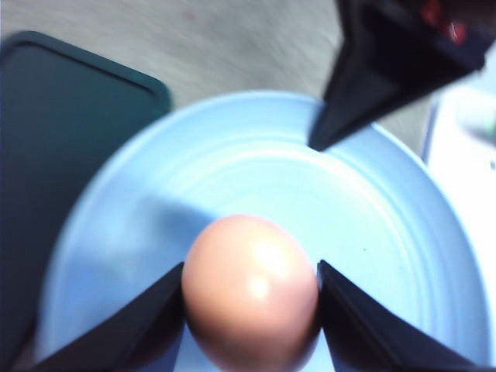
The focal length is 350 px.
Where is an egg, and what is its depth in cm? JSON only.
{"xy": [250, 288], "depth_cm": 9.6}
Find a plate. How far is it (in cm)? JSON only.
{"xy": [360, 203], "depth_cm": 21.4}
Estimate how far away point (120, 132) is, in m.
0.285
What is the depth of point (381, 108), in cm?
17.3
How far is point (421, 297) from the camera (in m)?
0.195
